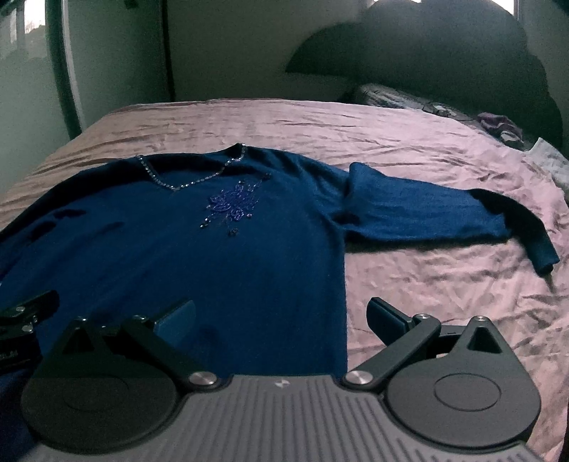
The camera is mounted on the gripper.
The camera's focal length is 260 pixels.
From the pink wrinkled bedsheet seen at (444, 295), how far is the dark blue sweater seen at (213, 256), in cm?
The direct distance between the pink wrinkled bedsheet seen at (444, 295) and the dark blue sweater seen at (213, 256) works out to 21.7 centimetres.
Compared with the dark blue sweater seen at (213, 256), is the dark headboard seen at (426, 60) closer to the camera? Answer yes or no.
no
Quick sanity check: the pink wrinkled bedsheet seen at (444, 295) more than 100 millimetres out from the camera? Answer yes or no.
yes
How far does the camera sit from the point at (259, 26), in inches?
The range from the camera to the point at (259, 26) is 44.6 inches.
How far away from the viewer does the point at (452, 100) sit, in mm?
Relative to the camera, the point at (452, 100) sits at a depth of 1275 millimetres.
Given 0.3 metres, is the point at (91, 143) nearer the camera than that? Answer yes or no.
no
